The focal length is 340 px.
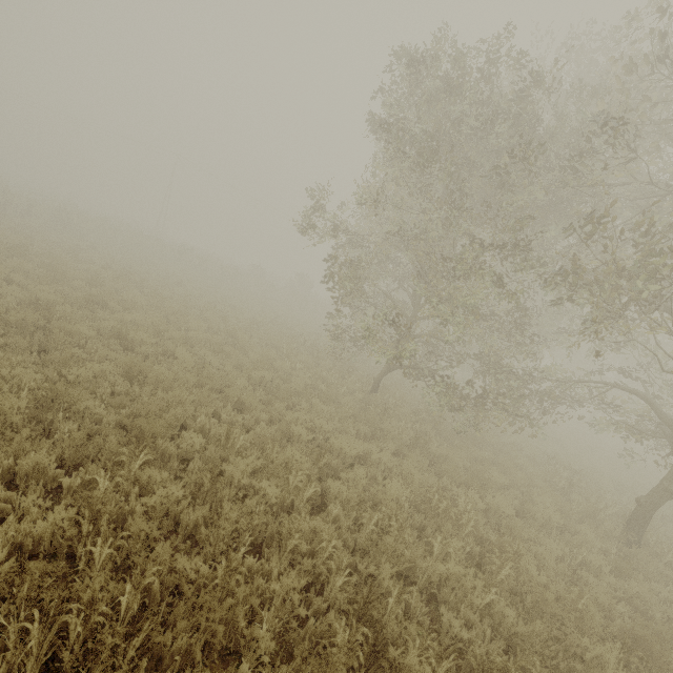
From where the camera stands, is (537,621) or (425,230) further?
(425,230)

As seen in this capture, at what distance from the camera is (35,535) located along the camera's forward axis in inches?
139

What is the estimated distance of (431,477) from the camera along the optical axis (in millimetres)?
8109

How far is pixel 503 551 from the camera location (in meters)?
6.07

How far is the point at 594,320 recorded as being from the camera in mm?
6508

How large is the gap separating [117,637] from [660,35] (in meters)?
13.0

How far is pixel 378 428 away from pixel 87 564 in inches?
290

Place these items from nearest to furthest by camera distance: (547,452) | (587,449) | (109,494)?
1. (109,494)
2. (547,452)
3. (587,449)

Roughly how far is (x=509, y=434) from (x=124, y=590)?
15.6 metres

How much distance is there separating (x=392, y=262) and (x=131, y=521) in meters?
13.4

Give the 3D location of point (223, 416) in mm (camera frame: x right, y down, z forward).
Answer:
(-2464, 1754, 7336)

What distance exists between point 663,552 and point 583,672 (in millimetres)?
6298

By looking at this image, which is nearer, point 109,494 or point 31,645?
point 31,645

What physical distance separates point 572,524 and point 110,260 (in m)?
22.5

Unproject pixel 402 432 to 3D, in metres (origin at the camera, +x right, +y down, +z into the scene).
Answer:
(1.86, 2.73, 9.55)

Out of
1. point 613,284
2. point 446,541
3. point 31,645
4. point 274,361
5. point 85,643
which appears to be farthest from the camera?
point 274,361

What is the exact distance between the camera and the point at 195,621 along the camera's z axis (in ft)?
10.9

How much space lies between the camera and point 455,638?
168 inches

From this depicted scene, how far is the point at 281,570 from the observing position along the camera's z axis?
4270 mm

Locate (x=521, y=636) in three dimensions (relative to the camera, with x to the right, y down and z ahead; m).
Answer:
(2.47, 4.03, 4.51)

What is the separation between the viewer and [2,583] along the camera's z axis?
9.36 ft

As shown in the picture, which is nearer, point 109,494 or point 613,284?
point 109,494
